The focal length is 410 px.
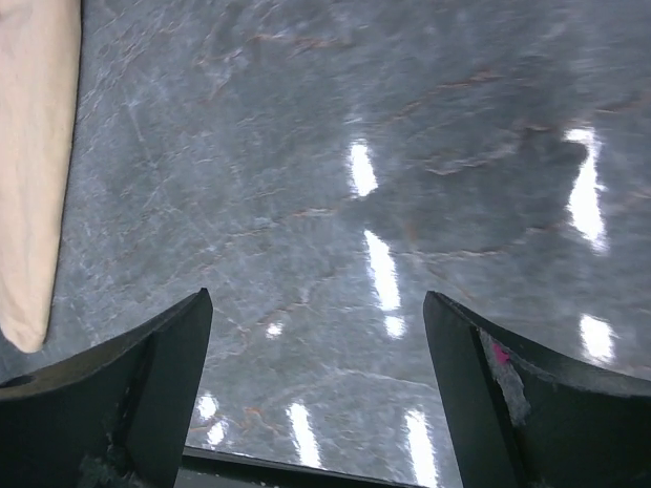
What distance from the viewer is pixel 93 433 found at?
0.237 feet

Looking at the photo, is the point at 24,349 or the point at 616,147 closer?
the point at 616,147

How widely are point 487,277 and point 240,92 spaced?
5.88 inches

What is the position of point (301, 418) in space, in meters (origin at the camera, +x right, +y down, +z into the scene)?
(-0.015, 0.109, 0.256)

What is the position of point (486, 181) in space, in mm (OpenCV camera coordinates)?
(68, -26, 172)

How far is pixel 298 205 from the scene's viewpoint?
0.21 metres

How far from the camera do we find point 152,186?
0.25 m

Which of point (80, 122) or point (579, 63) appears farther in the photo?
point (80, 122)

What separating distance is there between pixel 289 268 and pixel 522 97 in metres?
0.14

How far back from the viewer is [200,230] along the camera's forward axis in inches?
9.64

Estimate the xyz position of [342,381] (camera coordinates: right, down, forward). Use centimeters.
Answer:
(1.0, 7.9, 23.4)

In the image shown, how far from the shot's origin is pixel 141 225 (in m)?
0.26

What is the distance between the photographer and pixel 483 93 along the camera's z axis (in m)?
0.16

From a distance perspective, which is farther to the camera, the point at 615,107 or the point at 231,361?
the point at 231,361

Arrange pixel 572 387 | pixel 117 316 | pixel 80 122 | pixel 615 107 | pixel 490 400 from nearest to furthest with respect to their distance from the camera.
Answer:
pixel 572 387
pixel 490 400
pixel 615 107
pixel 80 122
pixel 117 316

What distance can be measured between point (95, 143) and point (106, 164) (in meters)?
0.01

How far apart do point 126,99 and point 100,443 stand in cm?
21.8

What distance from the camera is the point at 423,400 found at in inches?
8.51

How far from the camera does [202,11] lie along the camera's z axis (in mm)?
203

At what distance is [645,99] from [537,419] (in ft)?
0.43

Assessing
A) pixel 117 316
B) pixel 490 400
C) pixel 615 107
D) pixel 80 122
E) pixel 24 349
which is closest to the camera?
pixel 490 400

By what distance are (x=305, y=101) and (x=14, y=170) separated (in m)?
0.24

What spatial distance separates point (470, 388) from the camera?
0.343ft
